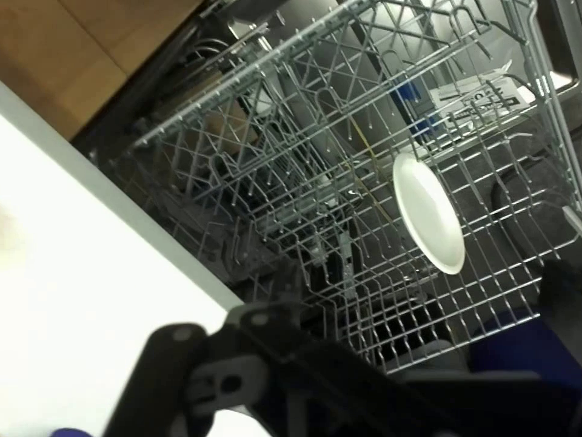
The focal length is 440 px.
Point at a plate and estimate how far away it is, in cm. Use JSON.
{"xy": [429, 216], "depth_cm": 63.2}
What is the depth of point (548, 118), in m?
0.526
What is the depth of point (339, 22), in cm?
45.1
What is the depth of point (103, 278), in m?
0.397
